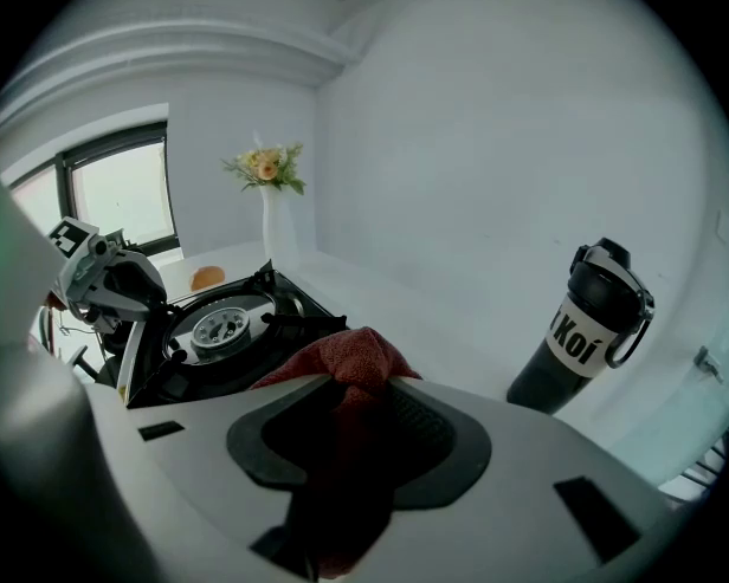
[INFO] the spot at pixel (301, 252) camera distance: 63.3 cm
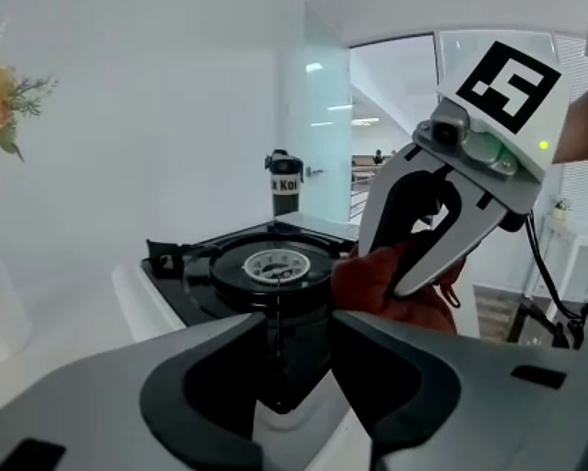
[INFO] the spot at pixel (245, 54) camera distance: 92.4 cm
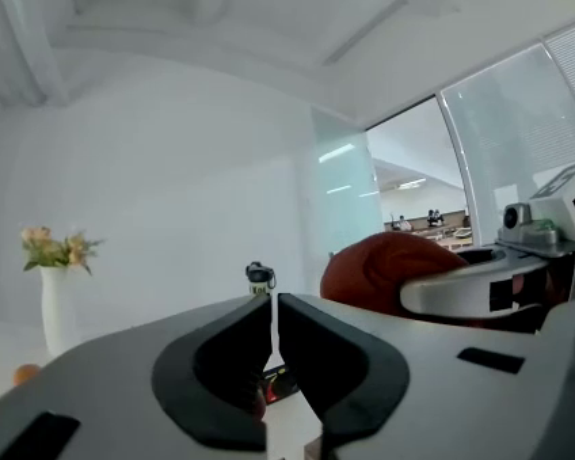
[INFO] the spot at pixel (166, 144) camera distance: 105.0 cm
